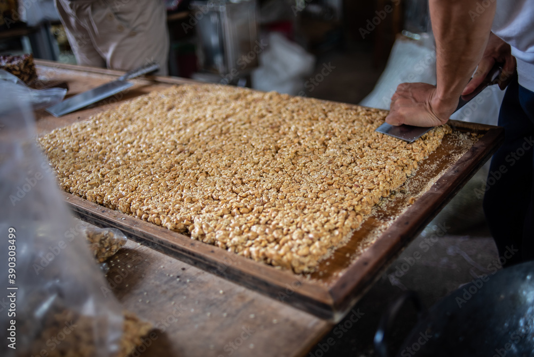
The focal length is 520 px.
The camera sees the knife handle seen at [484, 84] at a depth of 38.1 in.
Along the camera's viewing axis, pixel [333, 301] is 25.2 in out.
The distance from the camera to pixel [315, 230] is 29.0 in.
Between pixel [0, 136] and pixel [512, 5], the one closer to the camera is pixel [0, 136].
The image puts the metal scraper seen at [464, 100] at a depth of 36.7 in.
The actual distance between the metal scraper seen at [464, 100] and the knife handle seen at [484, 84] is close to 2.8 in.
